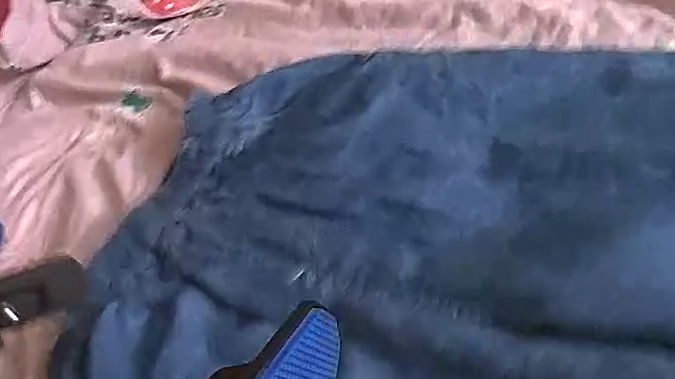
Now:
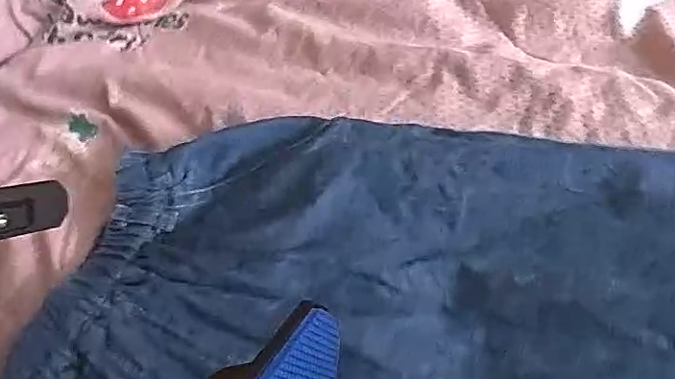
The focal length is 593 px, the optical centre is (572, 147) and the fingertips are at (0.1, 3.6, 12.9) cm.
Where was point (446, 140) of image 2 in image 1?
[473, 55]
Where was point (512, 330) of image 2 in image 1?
[540, 180]
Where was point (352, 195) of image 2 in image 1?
[399, 99]
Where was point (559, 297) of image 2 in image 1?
[576, 150]
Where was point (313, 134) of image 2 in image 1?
[359, 63]
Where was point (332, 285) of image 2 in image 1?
[389, 162]
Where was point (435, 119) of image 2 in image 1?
[460, 46]
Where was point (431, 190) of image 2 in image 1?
[465, 89]
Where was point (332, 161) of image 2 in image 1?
[379, 78]
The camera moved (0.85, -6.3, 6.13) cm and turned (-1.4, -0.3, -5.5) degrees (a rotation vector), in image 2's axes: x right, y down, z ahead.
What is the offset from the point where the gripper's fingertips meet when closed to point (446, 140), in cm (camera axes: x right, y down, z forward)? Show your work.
Same point in image 1: (473, 55)
Lens distortion: small
Corrected for the turn = (473, 55) rotated by (1.4, 0.3, 5.5) degrees = (486, 31)
Parallax in y = 31 − 140 = -109 px
Pixels from centre = 31 − 147 = -116 px
Depth = (focal length × move down − pixels from centre × move ahead) / parallax = (593 × (-6.3) − (-116) × 6.13) / (-109) = (-3735.9 − (-711.08)) / (-109) = -3024.82 / (-109) = 27.8 cm
Right of the camera = (x − centre x) × depth / focal length = (446 − 572) × 27.8 / 593 = -5.9 cm
Down from the camera = (y − centre y) × depth / focal length = (140 − 147) × 27.8 / 593 = -0.3 cm
Offset = (right, down, depth) − fingertips = (-5.9, -0.3, 27.8) − (0.1, 3.6, 12.9) = (-6.0, -3.9, 14.9) cm
Would closing now pinch that exact spot? no
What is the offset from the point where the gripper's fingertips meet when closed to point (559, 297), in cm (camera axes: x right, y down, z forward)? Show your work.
Same point in image 1: (576, 150)
Lens distortion: small
Corrected for the turn = (576, 150) rotated by (1.4, 0.3, 5.5) degrees = (579, 136)
Parallax in y = 136 − 297 = -161 px
Pixels from centre = 136 − 147 = -11 px
Depth = (focal length × move down − pixels from centre × move ahead) / parallax = (593 × (-6.3) − (-11) × 6.13) / (-161) = (-3735.9 − (-67.43)) / (-161) = -3668.47 / (-161) = 22.8 cm
Right of the camera = (x − centre x) × depth / focal length = (559 − 572) × 22.8 / 593 = -0.5 cm
Down from the camera = (y − centre y) × depth / focal length = (297 − 147) × 22.8 / 593 = 5.8 cm
Offset = (right, down, depth) − fingertips = (-0.5, 5.8, 22.8) − (0.1, 3.6, 12.9) = (-0.6, 2.2, 9.9) cm
Would closing now pinch that exact spot? no
